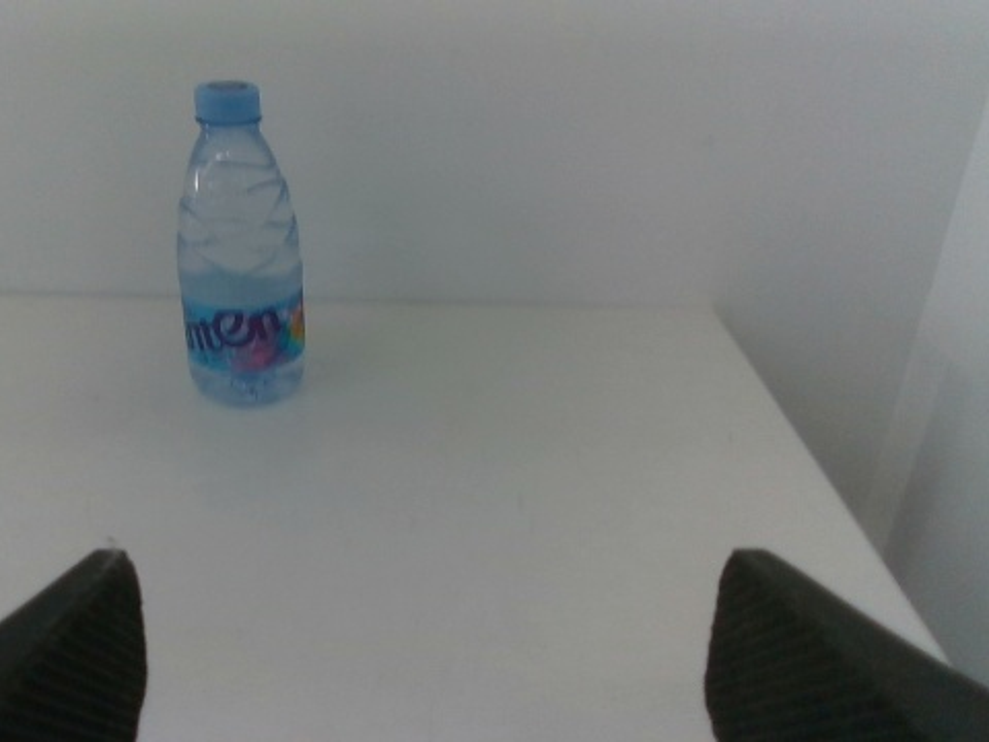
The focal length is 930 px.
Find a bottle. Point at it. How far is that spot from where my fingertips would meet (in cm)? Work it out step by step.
Where the fingertips would meet: pixel (422, 627), depth ≈ 11.9 cm
Bottle: pixel (240, 254), depth ≈ 48.2 cm
Ahead = object depth − fingertip depth = 48.2 − 11.9 = 36.3 cm
Right of the fingertips ≈ -7.2 cm
Down from the fingertips ≈ -9.5 cm
Straight-line distance = √(ahead² + right² + down²) = √(36.3² + (-7.2)² + (-9.5)²) = 38.2 cm
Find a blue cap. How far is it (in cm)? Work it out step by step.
Pixel: (225, 95)
Opposite edges: (196, 103), (258, 103)
Size in pixels = 258 − 196 = 62 px
Actual size ≈ 3.1 cm
Distance from the camera = focal length × actual size / size in pixels = 930 × 3.1 / 62 = 46.5 cm
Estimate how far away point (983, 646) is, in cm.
58.3
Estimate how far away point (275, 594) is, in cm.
38.3
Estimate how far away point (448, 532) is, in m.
0.423
